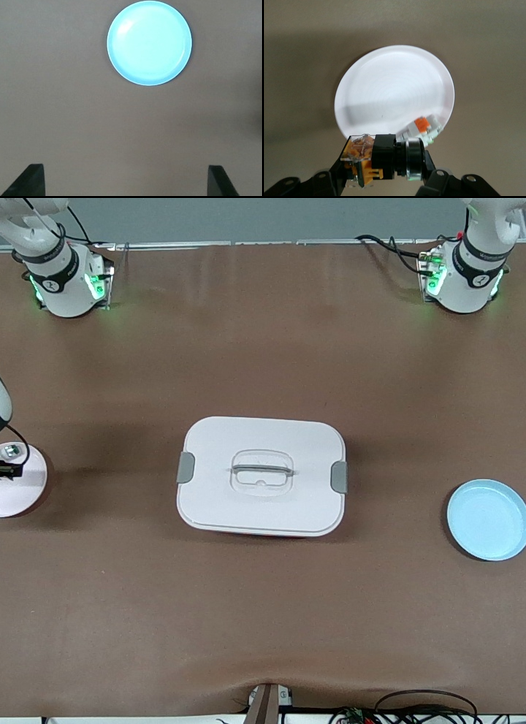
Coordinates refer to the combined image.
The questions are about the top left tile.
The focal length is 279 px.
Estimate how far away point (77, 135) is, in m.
0.658
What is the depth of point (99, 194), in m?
0.672
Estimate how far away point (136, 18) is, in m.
0.612
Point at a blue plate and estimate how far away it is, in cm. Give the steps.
Pixel: (148, 41)
Edges: (107, 43), (192, 43)
Size in the image = 192 - 107 = 85 px
Actual size ~ 18.7 cm
Depth = focal length * actual size / size in the image = 279 * 18.7 / 85 = 61.4 cm
